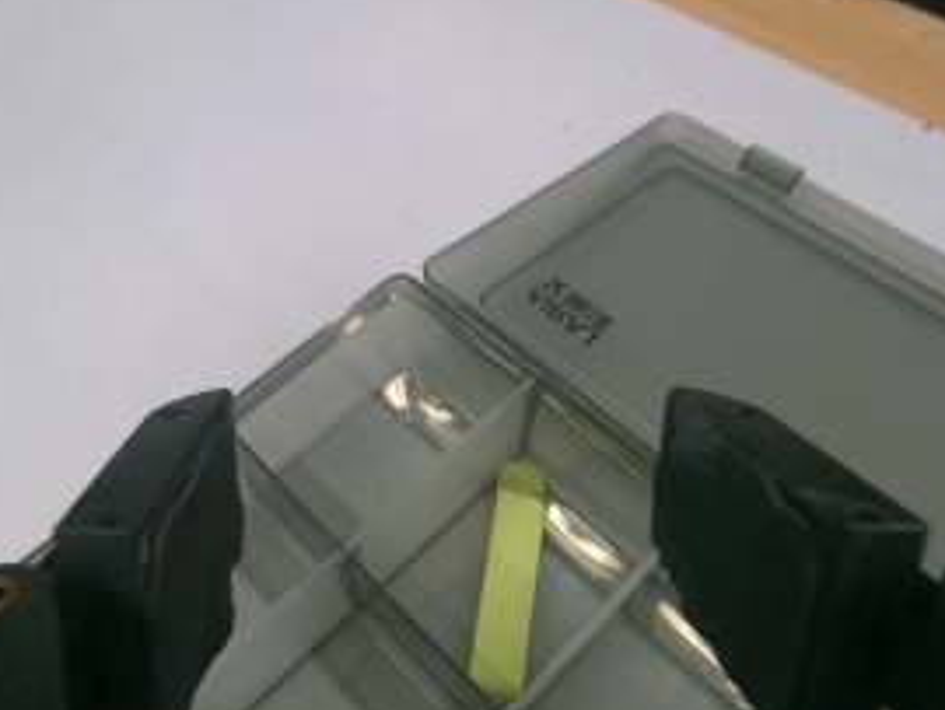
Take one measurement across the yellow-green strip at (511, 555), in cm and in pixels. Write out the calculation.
Physical size ~ 6.4 cm
Edge pixels: (493, 697), (524, 458)
Size in pixels = sqrt((524 - 493)**2 + (697 - 458)**2) = 241 px
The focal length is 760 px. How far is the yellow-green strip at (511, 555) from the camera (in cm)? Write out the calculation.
Depth = focal length * physical size / size in pixels = 760 * 6.4 / 241 = 20.2 cm
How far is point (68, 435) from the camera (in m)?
0.237
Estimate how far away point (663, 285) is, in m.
0.243
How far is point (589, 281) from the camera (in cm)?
23.9
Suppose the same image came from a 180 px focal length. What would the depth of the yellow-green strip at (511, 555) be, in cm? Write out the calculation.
Depth = focal length * physical size / size in pixels = 180 * 6.4 / 241 = 4.8 cm
